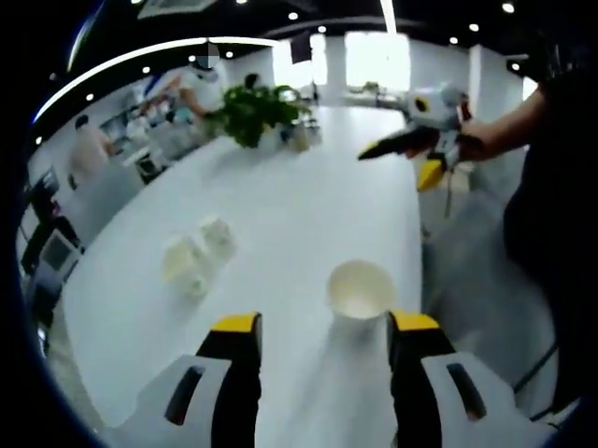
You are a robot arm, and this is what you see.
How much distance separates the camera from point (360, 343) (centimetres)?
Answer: 23.8 centimetres.
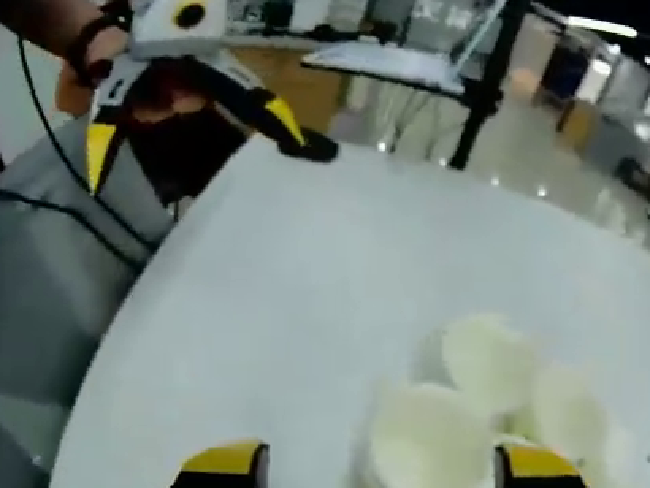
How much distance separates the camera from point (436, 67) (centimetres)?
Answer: 60.4 centimetres.
